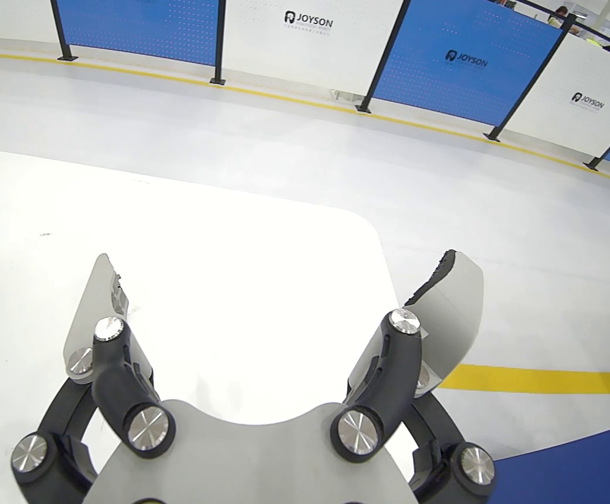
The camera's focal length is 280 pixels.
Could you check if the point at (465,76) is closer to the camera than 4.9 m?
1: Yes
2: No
1
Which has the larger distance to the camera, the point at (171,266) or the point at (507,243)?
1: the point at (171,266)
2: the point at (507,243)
2
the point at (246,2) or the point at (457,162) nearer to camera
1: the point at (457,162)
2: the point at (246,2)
2
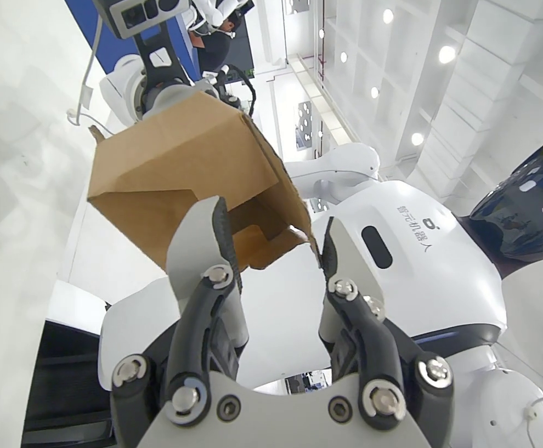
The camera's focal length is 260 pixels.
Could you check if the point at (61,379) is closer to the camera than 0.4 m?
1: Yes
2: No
2
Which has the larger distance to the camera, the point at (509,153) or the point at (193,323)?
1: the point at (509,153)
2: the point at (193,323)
1
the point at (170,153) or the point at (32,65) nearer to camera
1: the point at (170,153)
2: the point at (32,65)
1
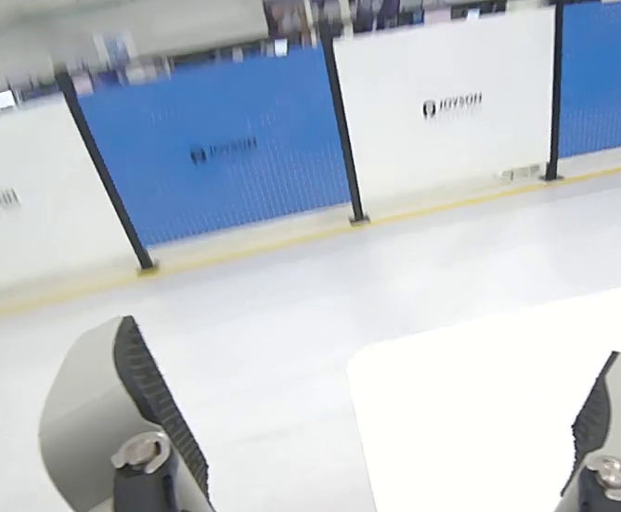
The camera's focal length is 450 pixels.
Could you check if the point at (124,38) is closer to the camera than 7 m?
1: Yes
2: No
1
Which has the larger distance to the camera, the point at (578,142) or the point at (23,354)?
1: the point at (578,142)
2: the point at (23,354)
1
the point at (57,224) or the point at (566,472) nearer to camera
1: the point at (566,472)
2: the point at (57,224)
1
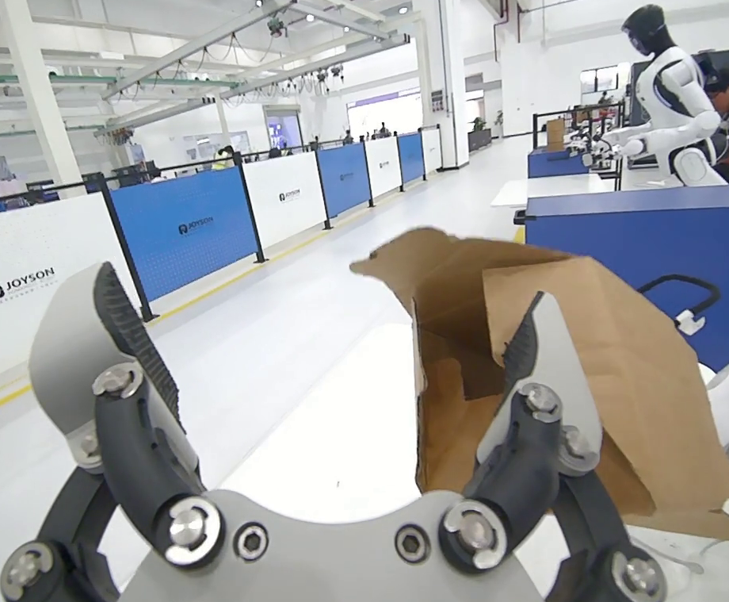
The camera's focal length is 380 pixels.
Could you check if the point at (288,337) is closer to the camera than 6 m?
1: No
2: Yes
2
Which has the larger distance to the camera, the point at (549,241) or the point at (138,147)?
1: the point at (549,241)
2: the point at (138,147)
2
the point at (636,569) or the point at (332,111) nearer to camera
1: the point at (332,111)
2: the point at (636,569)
2
